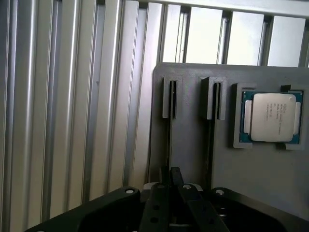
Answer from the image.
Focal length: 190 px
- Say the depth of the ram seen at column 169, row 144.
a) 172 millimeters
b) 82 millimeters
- a)
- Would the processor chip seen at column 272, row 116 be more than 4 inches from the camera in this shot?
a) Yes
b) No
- a)
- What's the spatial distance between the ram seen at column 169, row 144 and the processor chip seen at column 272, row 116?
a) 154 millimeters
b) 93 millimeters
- b)
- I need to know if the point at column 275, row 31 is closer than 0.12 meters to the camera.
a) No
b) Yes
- a)
